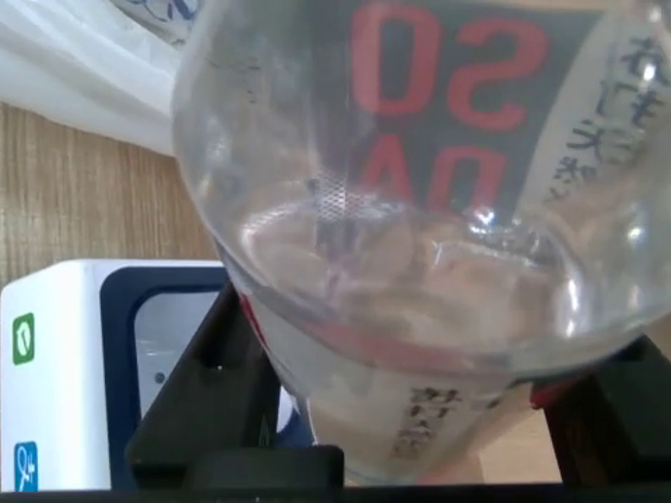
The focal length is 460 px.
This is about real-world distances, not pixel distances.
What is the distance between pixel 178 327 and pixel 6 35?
13.5 cm

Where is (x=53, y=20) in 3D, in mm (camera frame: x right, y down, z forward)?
(-106, -88, 177)

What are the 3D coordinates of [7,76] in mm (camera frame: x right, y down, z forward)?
(-141, -76, 202)

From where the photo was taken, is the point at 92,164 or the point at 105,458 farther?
the point at 92,164

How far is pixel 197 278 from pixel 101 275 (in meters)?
0.040

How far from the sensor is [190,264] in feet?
0.684

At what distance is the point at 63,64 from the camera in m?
0.195

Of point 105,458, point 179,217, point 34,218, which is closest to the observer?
point 105,458

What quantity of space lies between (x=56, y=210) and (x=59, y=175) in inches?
0.75

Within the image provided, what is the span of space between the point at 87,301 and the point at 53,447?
0.173 feet

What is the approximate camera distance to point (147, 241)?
26.2 cm

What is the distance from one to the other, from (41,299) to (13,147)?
0.284 ft

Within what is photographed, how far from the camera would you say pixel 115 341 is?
178 mm

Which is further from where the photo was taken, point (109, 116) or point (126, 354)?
point (109, 116)

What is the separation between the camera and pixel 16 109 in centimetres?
22.8

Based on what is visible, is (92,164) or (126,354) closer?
(126,354)

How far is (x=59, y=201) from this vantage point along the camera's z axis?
23.1 cm

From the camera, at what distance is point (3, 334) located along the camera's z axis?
0.193 m

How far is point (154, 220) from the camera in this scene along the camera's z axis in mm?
269

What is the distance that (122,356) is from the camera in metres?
0.179

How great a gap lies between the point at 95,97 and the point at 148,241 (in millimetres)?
81

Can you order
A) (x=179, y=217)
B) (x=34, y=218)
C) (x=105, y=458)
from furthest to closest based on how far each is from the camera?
(x=179, y=217) > (x=34, y=218) > (x=105, y=458)

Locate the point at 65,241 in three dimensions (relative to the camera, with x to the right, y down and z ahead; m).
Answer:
(-0.131, -0.005, 0.228)
